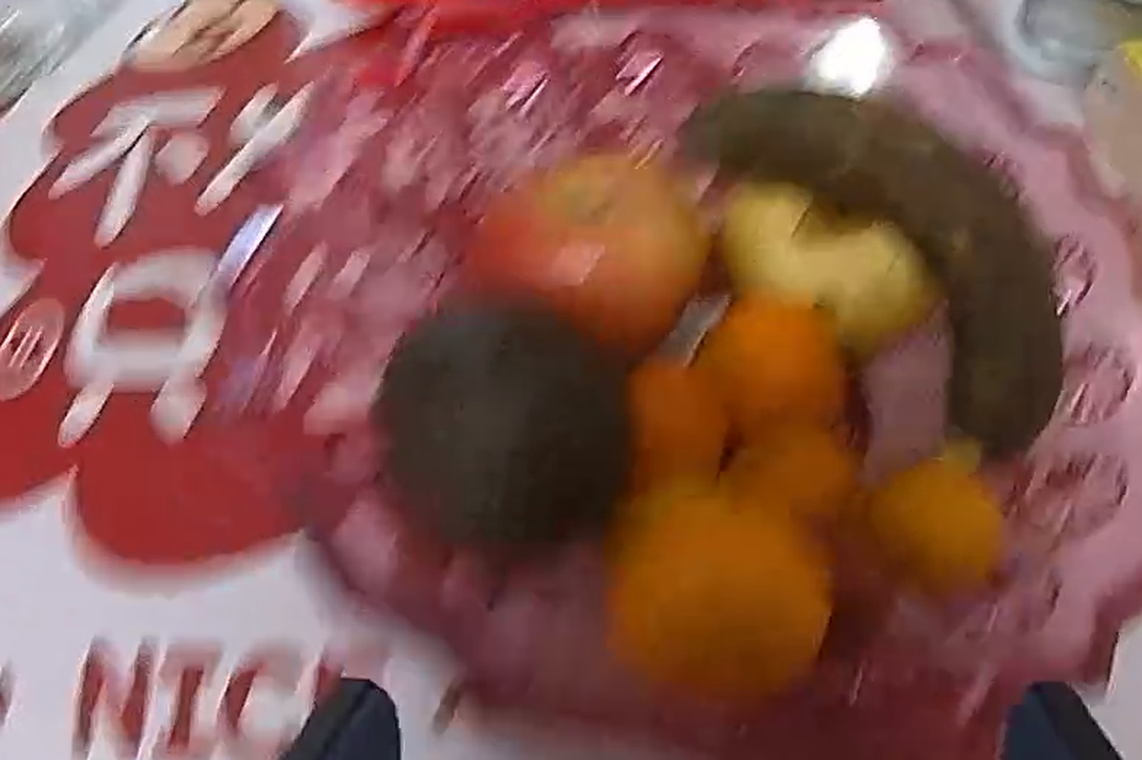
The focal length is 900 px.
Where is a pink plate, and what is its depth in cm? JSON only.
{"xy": [433, 111], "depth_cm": 26.0}
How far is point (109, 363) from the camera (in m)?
0.251
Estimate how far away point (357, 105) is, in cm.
23.7
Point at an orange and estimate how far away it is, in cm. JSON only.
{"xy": [772, 354], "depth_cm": 23.5}
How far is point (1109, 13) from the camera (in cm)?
37.0
